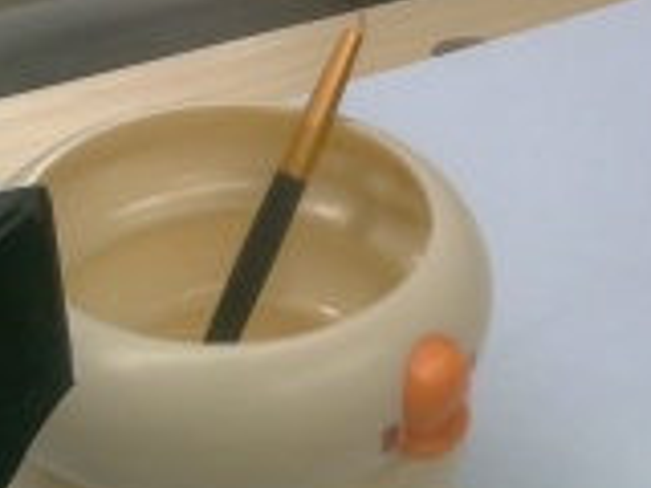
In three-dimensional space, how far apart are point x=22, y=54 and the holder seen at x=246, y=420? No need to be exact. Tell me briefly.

1.62 m or so.

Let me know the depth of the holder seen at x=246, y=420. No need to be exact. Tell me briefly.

0.14 m or so.

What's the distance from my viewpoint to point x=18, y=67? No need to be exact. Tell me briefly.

1.61 m from the camera.

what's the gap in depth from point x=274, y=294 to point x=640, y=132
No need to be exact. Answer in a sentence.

Point x=640, y=132 sits 0.16 m further back.

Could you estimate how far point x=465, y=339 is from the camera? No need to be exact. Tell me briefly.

Maybe 0.16 m.

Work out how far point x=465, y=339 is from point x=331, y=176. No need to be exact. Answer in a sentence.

My estimate is 0.06 m.

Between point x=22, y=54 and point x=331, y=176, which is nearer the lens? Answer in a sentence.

Point x=331, y=176 is nearer the lens.

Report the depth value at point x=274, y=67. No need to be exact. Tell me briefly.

0.47 m, roughly.

